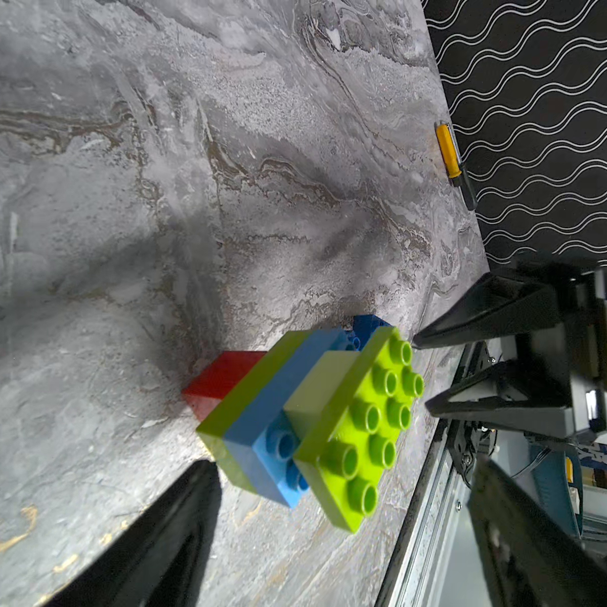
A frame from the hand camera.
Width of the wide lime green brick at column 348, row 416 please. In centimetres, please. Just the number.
4.2
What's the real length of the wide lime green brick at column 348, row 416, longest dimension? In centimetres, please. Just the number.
6.2
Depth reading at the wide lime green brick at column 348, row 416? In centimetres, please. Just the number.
11.3
